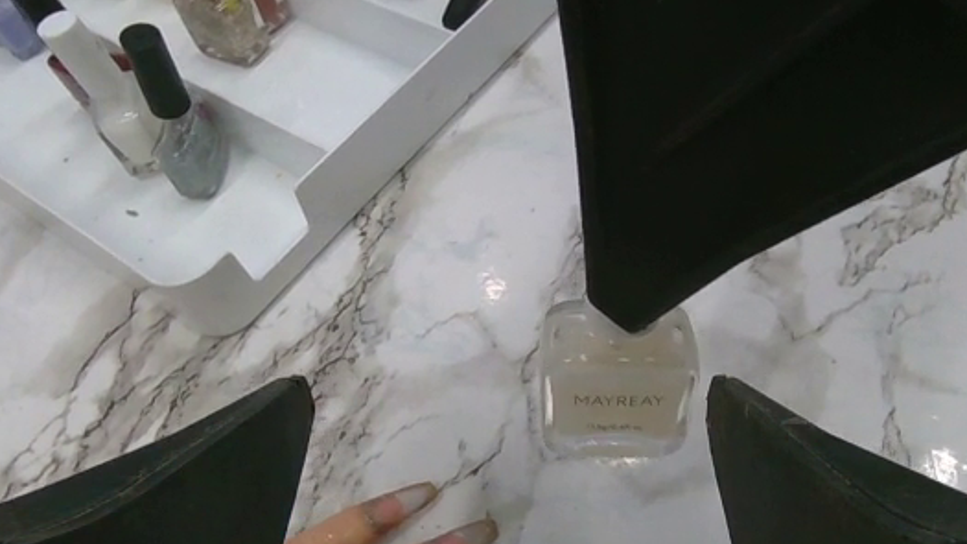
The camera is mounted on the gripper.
If this photo were rotated 90 degrees clockwise, would the pale polish bottle located at 614,388 be above or below the marble?
(a) below (b) above
-> (b) above
Viewed in portrait after a clockwise quarter-turn, does the marble lie toward the top or bottom?
(a) bottom (b) top
-> (a) bottom
If the marble were perfectly sharp in this shot, would any blur on the pale polish bottle located at 614,388 come from it being behind the focus or in front of the focus?
(a) in front of the focus (b) behind the focus
-> (a) in front of the focus
Suppose a depth sensor's output is colored so far things are bright and near things are dark. Which of the marble or the pale polish bottle located at 614,388 shows up brighter?
(a) the pale polish bottle (b) the marble
-> (b) the marble
